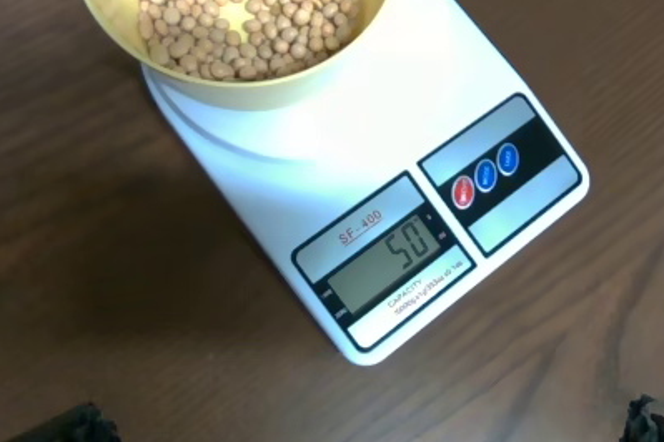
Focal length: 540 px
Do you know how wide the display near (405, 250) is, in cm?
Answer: 2.0 cm
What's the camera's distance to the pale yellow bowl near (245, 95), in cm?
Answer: 19.4 cm
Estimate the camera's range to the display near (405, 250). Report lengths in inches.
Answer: 9.7 in
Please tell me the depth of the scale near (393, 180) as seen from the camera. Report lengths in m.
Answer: 0.247 m
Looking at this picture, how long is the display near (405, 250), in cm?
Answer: 5.0 cm
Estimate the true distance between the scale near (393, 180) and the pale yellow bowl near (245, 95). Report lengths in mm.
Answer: 80 mm
